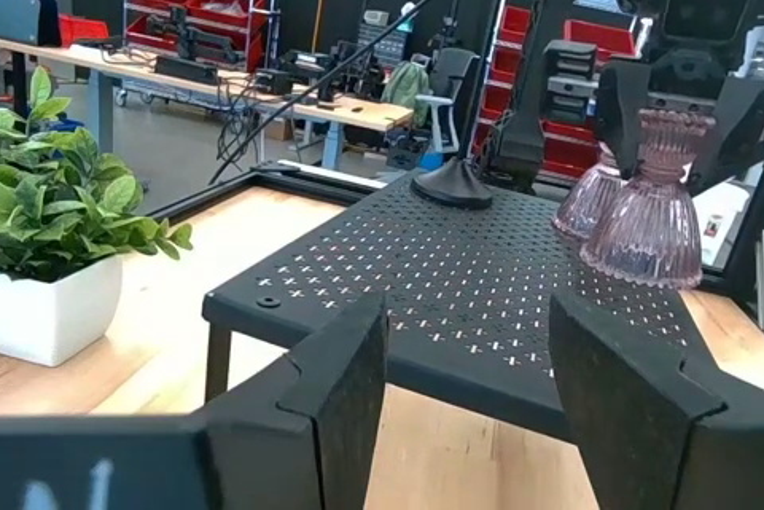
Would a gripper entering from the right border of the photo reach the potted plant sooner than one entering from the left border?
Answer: no
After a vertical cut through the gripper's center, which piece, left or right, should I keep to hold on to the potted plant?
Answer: left
